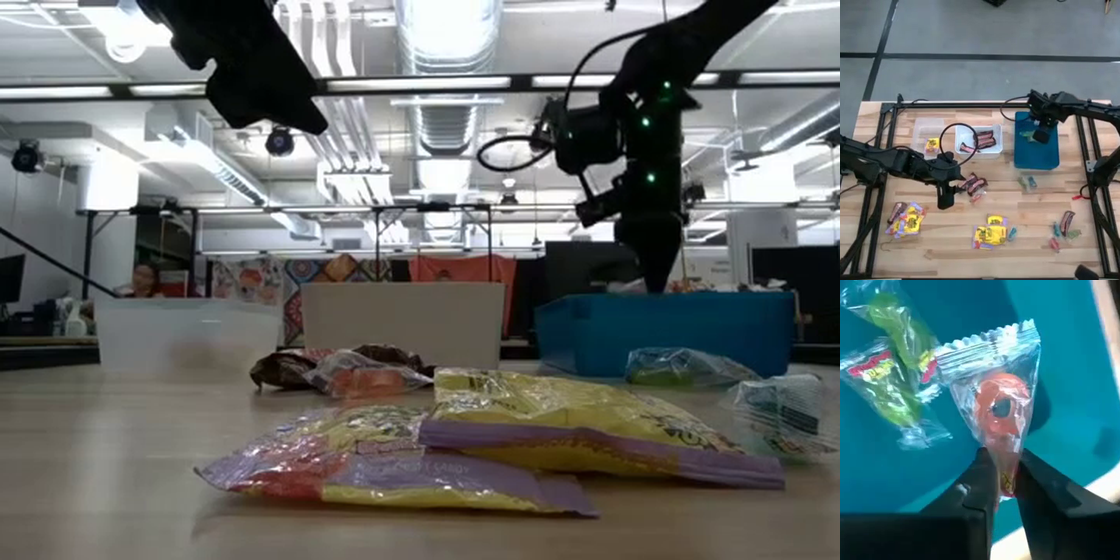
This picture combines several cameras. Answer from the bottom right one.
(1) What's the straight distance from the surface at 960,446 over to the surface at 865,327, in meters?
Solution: Estimated: 0.10 meters.
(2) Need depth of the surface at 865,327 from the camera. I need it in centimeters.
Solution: The camera is 15 centimeters from the surface at 865,327.
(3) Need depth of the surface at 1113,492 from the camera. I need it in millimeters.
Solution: Close to 240 millimeters.
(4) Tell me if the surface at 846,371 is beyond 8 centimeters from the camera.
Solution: Yes.
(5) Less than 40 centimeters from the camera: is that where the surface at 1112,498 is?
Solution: Yes.
